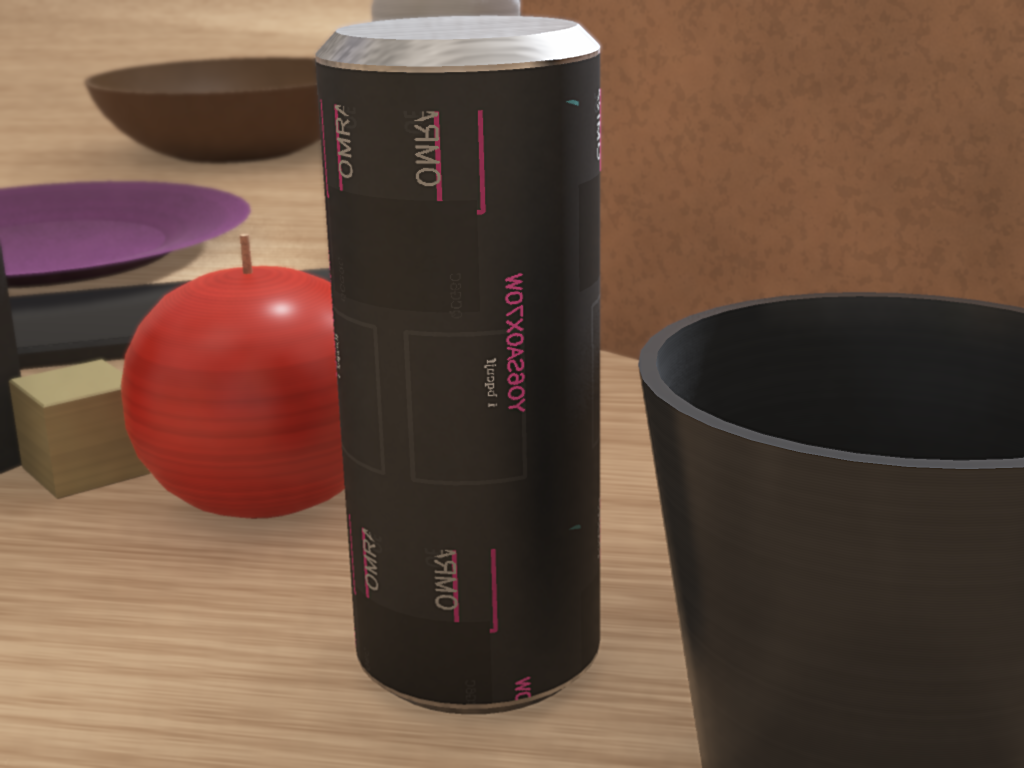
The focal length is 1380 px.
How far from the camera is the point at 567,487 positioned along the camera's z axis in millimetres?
268

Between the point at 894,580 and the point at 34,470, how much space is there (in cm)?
27.6

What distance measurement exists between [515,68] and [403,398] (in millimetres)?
64

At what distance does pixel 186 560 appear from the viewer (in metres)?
0.348

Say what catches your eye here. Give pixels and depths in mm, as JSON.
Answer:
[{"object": "block", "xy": [74, 428], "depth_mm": 382}]

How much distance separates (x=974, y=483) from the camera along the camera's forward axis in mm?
189

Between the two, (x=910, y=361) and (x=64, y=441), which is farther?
(x=64, y=441)

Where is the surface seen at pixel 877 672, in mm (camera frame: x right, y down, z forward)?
(55, 43, 207)

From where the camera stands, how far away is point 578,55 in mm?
243

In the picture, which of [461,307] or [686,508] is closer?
[686,508]

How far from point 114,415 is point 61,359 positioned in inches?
4.58

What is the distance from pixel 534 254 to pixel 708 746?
0.092 m

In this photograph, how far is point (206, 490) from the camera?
0.346m

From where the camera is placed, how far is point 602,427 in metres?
0.427

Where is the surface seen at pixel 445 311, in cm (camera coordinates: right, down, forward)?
(-1.2, -1.3, 24.7)

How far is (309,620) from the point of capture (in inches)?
12.53

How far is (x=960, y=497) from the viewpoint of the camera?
0.190m

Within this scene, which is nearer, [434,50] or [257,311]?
[434,50]
